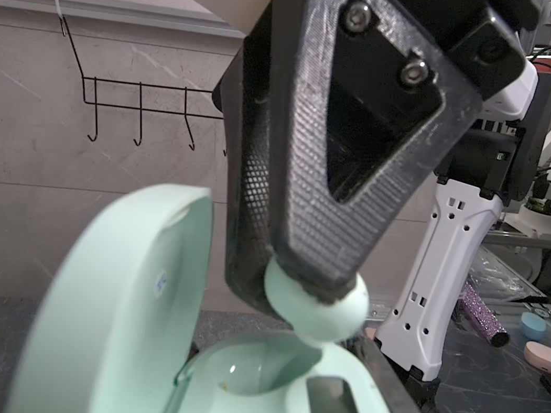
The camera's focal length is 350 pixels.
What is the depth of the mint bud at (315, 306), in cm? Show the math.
Actual size ≈ 1.9 cm
Edge pixels: (267, 297), (367, 316)
Size in the image = sqrt((367 - 267)^2 + (316 - 297)^2) = 102 px
Depth = focal length * actual size / size in the image = 350 * 1.9 / 102 = 6.5 cm
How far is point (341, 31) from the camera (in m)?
0.094
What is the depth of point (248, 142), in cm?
9.4
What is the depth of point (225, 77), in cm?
12.4
